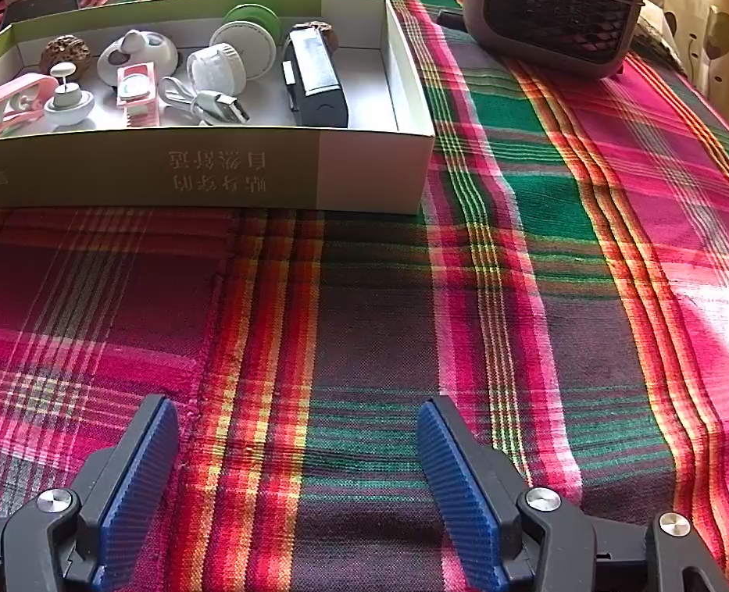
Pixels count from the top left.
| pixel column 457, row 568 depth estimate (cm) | 10.4 |
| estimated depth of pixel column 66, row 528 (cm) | 6.1 |
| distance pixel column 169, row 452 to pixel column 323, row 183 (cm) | 10.0 |
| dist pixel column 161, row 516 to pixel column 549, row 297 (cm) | 13.9 |
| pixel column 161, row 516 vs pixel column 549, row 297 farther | pixel column 549, row 297 |
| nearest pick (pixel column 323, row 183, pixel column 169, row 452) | pixel column 169, row 452 |
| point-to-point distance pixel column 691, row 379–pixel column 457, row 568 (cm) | 11.0 |
